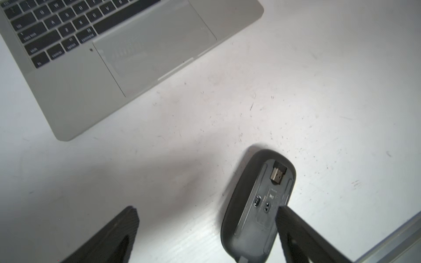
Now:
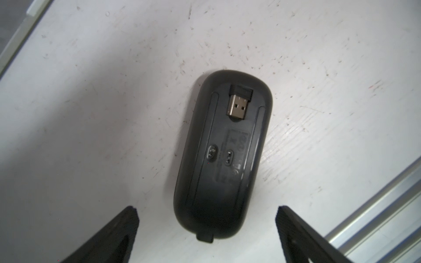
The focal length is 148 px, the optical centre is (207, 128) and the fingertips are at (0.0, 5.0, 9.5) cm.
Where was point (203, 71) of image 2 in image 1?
[252, 143]
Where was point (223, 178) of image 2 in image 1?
[261, 220]
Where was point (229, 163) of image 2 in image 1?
[267, 211]
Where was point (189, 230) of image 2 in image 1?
[230, 254]
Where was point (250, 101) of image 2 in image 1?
[284, 174]
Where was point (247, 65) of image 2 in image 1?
[280, 147]
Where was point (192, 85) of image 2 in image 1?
[244, 150]
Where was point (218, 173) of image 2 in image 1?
[259, 216]
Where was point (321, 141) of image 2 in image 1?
[321, 211]
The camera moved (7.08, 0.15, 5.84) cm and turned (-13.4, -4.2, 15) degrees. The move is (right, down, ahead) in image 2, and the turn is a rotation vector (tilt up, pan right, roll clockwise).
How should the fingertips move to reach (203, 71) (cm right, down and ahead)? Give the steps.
Same point in image 1: (252, 143)
Lens distortion: small
Corrected for the turn = (252, 143) rotated by (13.4, 4.2, -15) degrees = (263, 94)
Disparity in x = 263 − 203 = 60 px
Pixels from centre = 263 − 207 = 56 px
Depth = (focal length × move right − pixels from centre × move ahead) ÷ disparity = (148 × 7.08 − 56 × 5.84) ÷ 60 = (1047.84 − 327.04) ÷ 60 = 720.8 ÷ 60 = 12.0 cm
Right of the camera ≈ -0.4 cm
Down from the camera ≈ -4.3 cm
Offset = (right, down, depth) − fingertips = (-0.4, -4.3, 12.0) − (0.0, 5.0, 9.5) = (-0.4, -9.3, 2.5) cm
Would closing now pinch that exact spot? no
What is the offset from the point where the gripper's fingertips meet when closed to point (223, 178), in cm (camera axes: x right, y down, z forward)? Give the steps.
Same point in image 1: (261, 220)
Lens distortion: small
Corrected for the turn = (261, 220) rotated by (13.4, 4.2, -15) degrees = (284, 163)
Disparity in x = 284 − 223 = 61 px
Pixels from centre = 284 − 207 = 77 px
Depth = (focal length × move right − pixels from centre × move ahead) ÷ disparity = (148 × 7.08 − 77 × 5.84) ÷ 61 = (1047.84 − 449.68) ÷ 61 = 598.16 ÷ 61 = 9.8 cm
Right of the camera ≈ 1.0 cm
Down from the camera ≈ 3.1 cm
Offset = (right, down, depth) − fingertips = (1.0, 3.1, 9.8) − (0.0, 5.0, 9.5) = (1.0, -1.9, 0.3) cm
Would closing now pinch that exact spot? maybe
